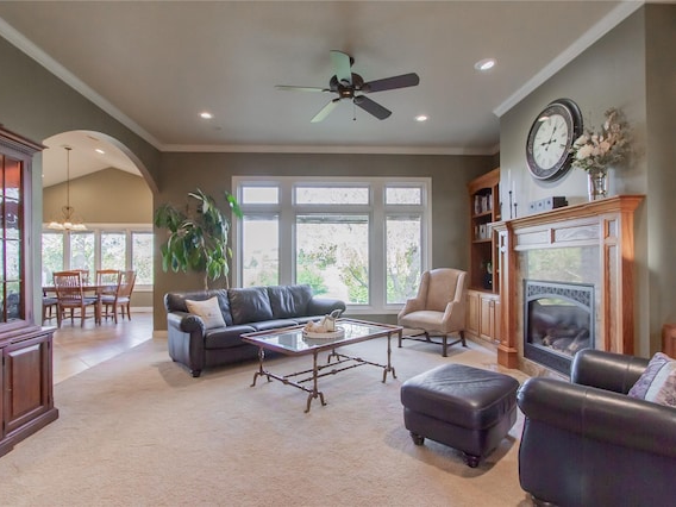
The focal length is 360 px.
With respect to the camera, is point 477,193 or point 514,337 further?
point 477,193

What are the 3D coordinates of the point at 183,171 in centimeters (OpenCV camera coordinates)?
(-256, -135, 596)

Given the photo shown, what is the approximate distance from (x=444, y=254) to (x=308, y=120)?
10.3ft

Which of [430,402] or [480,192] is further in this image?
[480,192]

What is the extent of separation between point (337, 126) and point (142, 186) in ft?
20.2

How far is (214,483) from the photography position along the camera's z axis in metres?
2.05

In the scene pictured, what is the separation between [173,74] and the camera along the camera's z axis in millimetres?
3582

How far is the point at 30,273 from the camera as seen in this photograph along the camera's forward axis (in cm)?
276

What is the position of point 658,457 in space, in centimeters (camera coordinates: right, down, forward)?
(132, 84, 153)

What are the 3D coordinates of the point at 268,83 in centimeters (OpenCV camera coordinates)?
(-74, -180, 385)

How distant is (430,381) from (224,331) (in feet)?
8.08

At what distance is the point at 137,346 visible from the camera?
17.2 feet

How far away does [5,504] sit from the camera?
6.14ft

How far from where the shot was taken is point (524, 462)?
1.86 meters

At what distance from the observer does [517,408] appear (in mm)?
2718

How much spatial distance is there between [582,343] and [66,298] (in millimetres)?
8241

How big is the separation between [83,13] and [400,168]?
15.3ft

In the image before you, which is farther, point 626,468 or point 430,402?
point 430,402

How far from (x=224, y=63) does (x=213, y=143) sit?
262cm

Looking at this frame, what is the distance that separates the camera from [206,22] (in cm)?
280

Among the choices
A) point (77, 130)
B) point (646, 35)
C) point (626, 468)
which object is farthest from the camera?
point (77, 130)

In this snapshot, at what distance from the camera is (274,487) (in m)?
2.03

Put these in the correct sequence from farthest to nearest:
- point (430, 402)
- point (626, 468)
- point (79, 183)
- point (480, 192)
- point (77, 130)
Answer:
point (79, 183) → point (480, 192) → point (77, 130) → point (430, 402) → point (626, 468)
